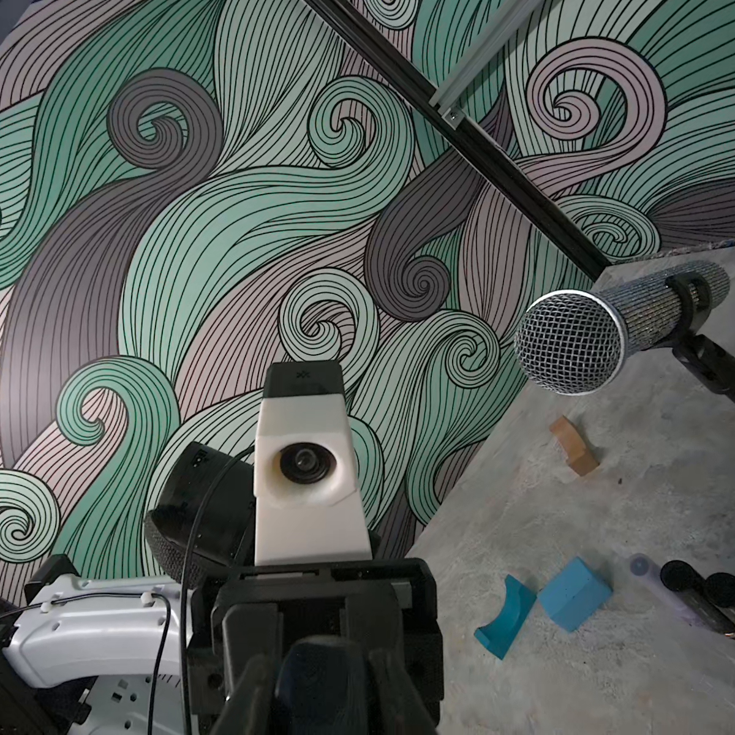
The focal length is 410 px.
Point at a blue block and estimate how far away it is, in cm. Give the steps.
Position in the image: (573, 593)
Edges: (550, 617), (595, 574)
Span in pixels = sqrt((595 - 550)^2 + (617 - 574)^2) = 62 px
Physical span ≈ 5.5 cm
Depth = focal length * physical span / span in pixels = 410 * 5.5 / 62 = 36.4 cm
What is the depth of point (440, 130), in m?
0.67
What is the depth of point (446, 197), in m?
0.68
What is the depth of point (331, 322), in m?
0.68
